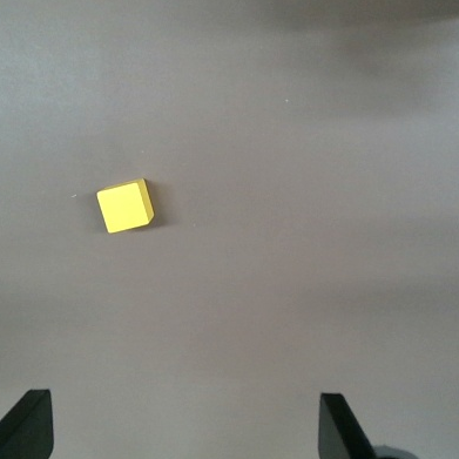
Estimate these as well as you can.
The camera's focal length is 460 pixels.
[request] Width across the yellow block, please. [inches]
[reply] 2.1 inches
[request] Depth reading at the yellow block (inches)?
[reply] 20.2 inches
